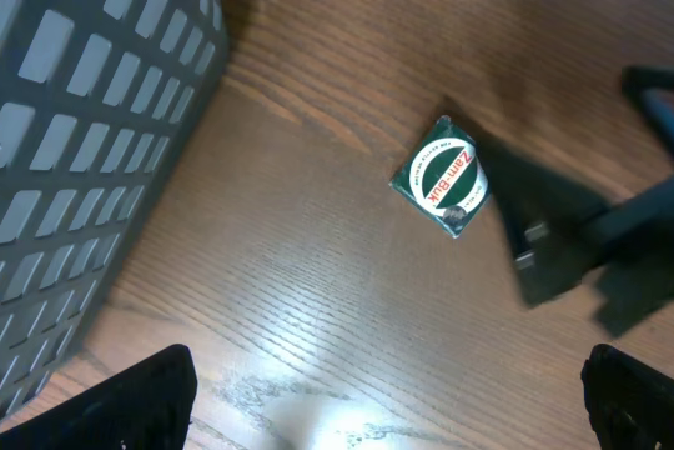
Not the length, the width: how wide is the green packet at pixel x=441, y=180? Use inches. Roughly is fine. The green packet at pixel x=441, y=180: about 2 in.
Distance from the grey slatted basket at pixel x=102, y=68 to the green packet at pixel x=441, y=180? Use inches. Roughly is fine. The distance is about 8 in.
